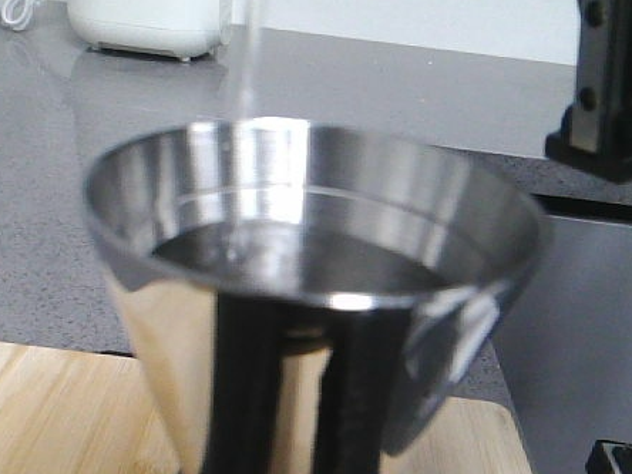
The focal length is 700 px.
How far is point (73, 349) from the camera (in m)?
0.363
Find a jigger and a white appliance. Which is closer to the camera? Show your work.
Jigger: pixel (312, 276), depth ≈ 11.7 cm
White appliance: pixel (182, 27), depth ≈ 90.9 cm
Comparison: 11.7 < 90.9
Answer: jigger
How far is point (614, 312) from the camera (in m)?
0.834
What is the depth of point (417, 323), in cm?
6.6
